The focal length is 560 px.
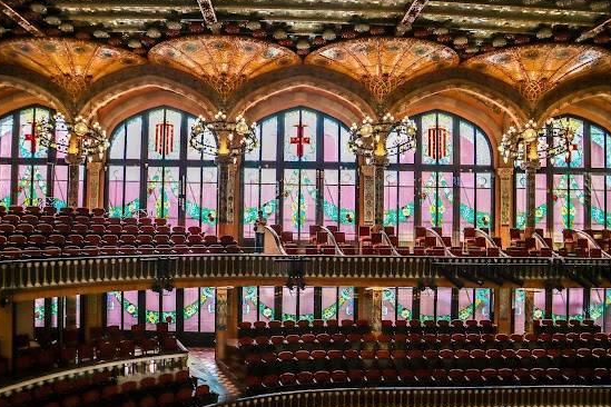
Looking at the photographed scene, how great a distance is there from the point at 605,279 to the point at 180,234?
1149 centimetres

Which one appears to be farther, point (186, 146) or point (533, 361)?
point (186, 146)

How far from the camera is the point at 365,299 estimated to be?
56.6 feet

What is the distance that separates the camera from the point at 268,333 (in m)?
16.8

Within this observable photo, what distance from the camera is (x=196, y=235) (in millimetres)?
15333

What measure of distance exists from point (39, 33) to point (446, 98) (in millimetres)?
12510

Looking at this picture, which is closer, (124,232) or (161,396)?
(161,396)

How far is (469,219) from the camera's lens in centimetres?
1948

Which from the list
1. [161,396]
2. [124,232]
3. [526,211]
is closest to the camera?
[161,396]

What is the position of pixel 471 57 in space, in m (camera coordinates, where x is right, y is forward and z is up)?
(4.63, 15.71, 4.08)

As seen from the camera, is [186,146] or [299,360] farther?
[186,146]

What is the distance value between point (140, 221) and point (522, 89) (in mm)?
11876

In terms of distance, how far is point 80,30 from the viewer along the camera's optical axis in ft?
46.5

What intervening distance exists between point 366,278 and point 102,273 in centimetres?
639

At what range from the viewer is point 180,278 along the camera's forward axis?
1361cm

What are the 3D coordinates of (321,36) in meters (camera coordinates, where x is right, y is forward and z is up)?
(0.40, 14.62, 4.34)

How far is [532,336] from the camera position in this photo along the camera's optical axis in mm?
16541

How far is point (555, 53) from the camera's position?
15.1 m

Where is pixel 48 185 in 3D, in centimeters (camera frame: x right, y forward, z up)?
(-858, 1887, 61)

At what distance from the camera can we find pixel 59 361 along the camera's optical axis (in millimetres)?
12647

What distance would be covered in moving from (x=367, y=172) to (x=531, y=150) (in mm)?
5009

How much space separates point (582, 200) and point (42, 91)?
1788 cm

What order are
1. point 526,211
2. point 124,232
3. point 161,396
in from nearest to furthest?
point 161,396 → point 124,232 → point 526,211
